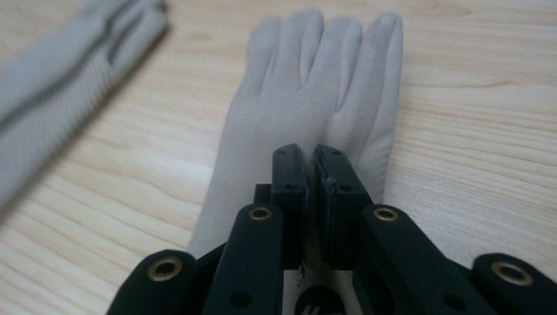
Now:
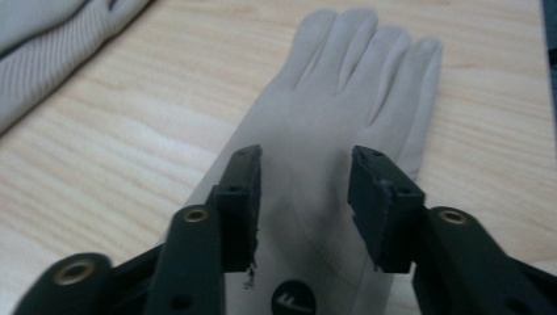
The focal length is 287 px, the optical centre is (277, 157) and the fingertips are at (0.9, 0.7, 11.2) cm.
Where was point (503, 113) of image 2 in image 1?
out of view
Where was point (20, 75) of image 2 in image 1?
[20, 144]
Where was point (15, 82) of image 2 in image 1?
[15, 152]
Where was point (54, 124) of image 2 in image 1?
[59, 194]
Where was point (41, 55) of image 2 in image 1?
[42, 119]
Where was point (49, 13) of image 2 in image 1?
[48, 74]
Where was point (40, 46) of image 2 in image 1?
[40, 110]
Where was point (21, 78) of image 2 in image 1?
[21, 147]
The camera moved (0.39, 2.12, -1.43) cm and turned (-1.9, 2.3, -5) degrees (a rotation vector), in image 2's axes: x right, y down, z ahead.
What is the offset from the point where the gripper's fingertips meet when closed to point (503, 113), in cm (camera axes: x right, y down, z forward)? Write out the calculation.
Same point in image 1: out of view, so can't triangulate
Depth by eye: about 15.5 cm
Right of the camera: about 12.4 cm
Down from the camera: about -2.4 cm
From the fingertips = (right, down, depth) - fingertips = (12.4, -2.4, 15.5) - (0.9, 0.7, 11.2) = (11.5, -3.1, 4.3) cm
Between the fingers? no
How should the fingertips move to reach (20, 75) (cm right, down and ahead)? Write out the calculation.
Same point in image 1: (20, 144)
Lens distortion: small
Without the rotation = (20, 144) rotated by (1.9, -2.3, 5) degrees = (0, 110)
Parallax in y = 110 - 75 = 35 px
Pixels from centre = 110 - 157 = -47 px
Depth = (focal length * move down - pixels from centre * move ahead) / parallax = (287 * 2.12 - (-47) * (-1.43)) / 35 = (608.44 - 67.21) / 35 = 541.23 / 35 = 15.5 cm
Right of the camera: about -14.1 cm
Down from the camera: about -4.5 cm
From the fingertips = (right, down, depth) - fingertips = (-14.1, -4.5, 15.5) - (0.9, 0.7, 11.2) = (-15.0, -5.2, 4.3) cm
Between the fingers? no
